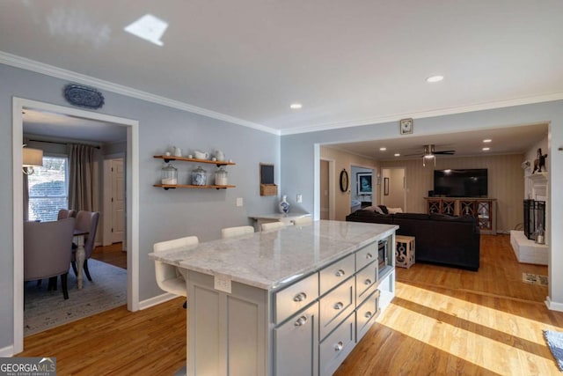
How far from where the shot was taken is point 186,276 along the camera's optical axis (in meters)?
1.71

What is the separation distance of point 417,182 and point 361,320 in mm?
8055

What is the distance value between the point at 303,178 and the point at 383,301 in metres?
2.34

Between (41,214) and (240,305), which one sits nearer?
(240,305)

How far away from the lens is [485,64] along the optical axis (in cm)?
234

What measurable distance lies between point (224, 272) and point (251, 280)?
183 millimetres

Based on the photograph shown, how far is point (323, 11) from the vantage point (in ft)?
5.34

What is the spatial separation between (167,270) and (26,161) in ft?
10.3

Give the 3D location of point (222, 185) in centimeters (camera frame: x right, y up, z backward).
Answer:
(-79, 4, -384)

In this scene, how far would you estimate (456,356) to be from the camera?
2.24 meters

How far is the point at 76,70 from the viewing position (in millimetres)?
2492

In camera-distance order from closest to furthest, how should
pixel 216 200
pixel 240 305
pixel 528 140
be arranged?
pixel 240 305, pixel 216 200, pixel 528 140

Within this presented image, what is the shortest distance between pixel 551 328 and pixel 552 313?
1.44ft

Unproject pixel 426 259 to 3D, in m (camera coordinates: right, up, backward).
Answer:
(2.41, -1.18, -4.79)

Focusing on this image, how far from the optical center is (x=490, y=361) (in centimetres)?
216

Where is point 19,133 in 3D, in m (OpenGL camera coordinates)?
(-2.08, 0.43, -2.29)

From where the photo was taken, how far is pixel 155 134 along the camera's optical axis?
3.21m

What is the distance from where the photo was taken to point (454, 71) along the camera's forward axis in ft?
8.13

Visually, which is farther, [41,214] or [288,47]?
[41,214]

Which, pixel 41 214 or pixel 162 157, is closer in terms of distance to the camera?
pixel 162 157

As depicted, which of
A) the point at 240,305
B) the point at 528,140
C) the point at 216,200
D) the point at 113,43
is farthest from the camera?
the point at 528,140

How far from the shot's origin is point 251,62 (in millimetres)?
2305

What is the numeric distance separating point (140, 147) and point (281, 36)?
6.51 feet
